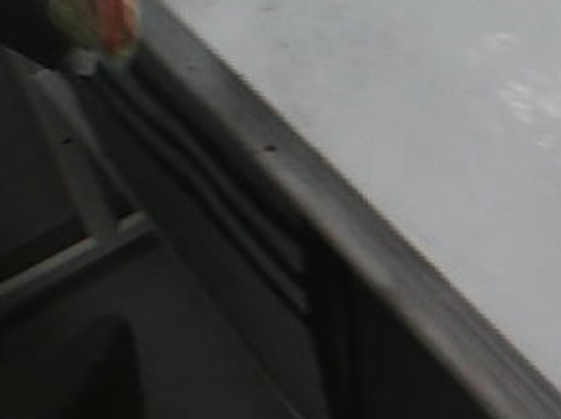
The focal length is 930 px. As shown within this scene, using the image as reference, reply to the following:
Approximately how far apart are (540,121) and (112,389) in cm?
19.5

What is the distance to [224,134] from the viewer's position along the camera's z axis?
35.9cm

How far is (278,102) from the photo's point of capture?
0.342 meters

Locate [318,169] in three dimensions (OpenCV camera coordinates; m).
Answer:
(0.013, -0.014, 0.324)

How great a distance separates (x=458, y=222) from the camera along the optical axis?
0.286m

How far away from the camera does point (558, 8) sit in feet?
0.869

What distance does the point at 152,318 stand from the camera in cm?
140.8

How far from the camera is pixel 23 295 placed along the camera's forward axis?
4.609ft

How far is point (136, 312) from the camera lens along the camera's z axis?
1.416 m

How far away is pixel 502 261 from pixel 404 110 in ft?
0.200

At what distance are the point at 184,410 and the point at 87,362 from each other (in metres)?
1.242

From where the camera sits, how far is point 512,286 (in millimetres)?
272

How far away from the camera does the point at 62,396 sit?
0.094 meters

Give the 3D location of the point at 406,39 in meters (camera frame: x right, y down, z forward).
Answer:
(0.042, -0.056, 0.304)

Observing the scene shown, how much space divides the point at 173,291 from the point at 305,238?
111.3cm

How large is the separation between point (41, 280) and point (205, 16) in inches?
42.84

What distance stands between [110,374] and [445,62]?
21.4 cm

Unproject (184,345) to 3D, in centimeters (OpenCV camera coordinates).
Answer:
(-13.3, 19.0, 137.3)
